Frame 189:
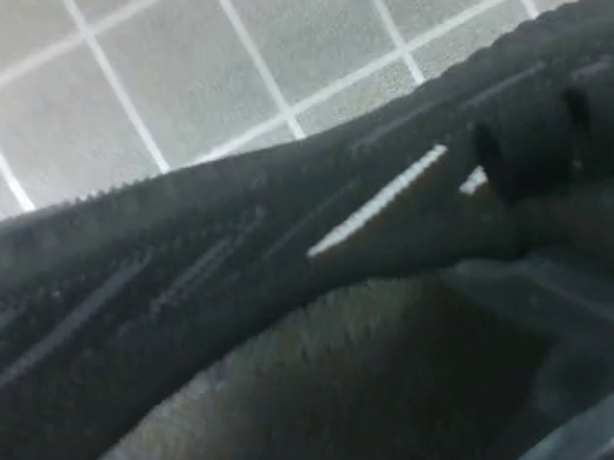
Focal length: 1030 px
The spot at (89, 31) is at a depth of 30.1 cm.
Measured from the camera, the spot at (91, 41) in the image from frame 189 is 30.1 cm away.
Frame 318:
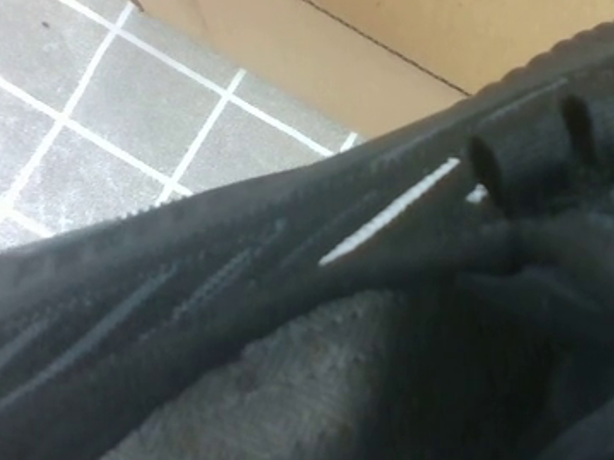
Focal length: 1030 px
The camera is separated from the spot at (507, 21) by 37.9 cm.
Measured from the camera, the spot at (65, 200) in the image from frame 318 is 38.2 cm away.
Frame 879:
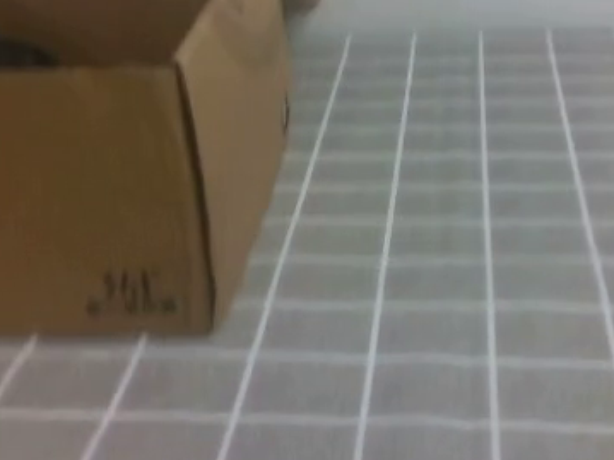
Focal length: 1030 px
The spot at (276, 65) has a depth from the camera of 56.9 cm.
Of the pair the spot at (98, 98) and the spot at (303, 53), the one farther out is the spot at (303, 53).
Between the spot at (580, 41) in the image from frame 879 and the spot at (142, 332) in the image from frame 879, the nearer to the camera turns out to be the spot at (142, 332) in the image from frame 879.
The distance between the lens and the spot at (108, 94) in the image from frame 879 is 37.9 cm.
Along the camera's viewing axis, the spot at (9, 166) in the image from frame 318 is 38.5 cm out.
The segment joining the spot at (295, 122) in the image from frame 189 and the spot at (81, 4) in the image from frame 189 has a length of 7.0 cm.
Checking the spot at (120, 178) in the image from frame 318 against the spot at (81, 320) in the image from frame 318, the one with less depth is the spot at (81, 320) in the image from frame 318.
